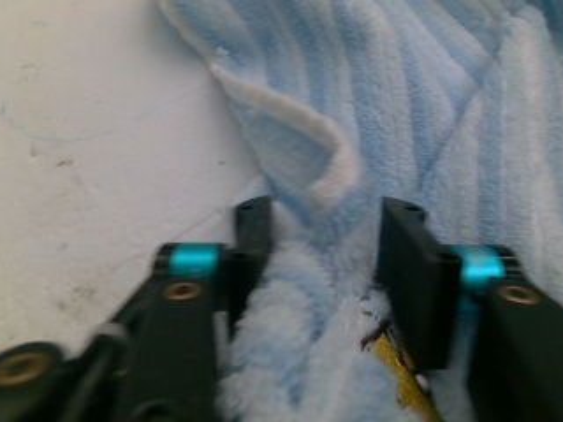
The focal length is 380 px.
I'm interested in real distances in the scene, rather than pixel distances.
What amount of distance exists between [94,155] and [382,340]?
0.121m

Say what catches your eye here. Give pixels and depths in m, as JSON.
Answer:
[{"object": "yellow tag", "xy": [400, 370], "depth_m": 0.081}]

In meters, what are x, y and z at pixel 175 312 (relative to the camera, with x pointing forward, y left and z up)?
(0.062, 0.017, -0.016)

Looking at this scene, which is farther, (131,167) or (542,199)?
(131,167)

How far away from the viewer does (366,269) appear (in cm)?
9.7

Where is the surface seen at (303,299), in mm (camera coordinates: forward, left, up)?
(81, -5, -19)

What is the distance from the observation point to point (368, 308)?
0.295ft

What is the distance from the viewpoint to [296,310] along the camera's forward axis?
78mm

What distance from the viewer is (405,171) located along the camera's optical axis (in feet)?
0.368

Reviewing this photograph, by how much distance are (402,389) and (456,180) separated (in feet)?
0.190

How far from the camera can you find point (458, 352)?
7.7cm

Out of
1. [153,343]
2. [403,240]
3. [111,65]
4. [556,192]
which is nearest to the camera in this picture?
[153,343]

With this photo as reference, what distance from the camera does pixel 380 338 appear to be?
8.5 cm

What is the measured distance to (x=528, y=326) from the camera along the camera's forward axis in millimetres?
60

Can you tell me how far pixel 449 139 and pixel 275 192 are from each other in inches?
2.18

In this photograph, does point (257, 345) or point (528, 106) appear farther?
point (528, 106)

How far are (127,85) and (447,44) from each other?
0.132 meters

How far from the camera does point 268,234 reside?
0.087m
